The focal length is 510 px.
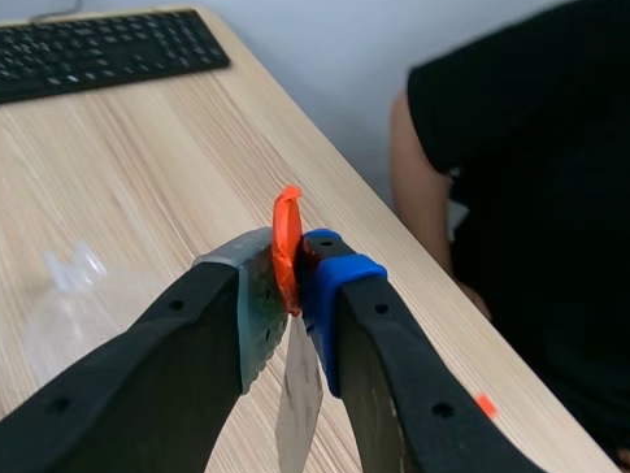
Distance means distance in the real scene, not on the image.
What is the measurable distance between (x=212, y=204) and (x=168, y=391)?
1.467ft

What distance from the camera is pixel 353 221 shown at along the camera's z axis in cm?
54.3

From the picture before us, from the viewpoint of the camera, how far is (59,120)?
54.1 cm

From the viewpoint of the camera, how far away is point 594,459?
43.0cm

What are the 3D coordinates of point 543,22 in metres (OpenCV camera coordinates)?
(0.233, -0.218, 0.502)

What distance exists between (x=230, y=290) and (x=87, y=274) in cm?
38.3

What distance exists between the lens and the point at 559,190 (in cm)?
51.3

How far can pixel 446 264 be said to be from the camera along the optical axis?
70.0 cm

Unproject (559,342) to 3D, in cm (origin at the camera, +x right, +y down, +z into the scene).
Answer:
(28.0, 12.1, 56.5)

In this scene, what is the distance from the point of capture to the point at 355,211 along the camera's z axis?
0.554m

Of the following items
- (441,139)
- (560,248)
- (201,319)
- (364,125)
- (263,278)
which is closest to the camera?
(201,319)

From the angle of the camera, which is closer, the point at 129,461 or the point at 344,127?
the point at 129,461

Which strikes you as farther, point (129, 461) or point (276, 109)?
point (276, 109)

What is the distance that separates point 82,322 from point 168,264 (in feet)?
0.280

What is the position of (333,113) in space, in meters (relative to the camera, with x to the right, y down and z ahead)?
(0.031, -0.203, 0.844)

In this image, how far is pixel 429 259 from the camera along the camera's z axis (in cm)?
53.5

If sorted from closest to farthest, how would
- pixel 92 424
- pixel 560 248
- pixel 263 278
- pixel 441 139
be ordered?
pixel 92 424 < pixel 263 278 < pixel 560 248 < pixel 441 139

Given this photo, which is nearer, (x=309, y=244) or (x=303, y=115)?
(x=309, y=244)

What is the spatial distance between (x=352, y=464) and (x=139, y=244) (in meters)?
0.264

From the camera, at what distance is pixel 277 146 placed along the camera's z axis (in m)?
0.590

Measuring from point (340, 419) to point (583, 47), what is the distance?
410 mm

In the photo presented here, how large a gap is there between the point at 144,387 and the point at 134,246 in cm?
41.8

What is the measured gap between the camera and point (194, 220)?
1.637ft
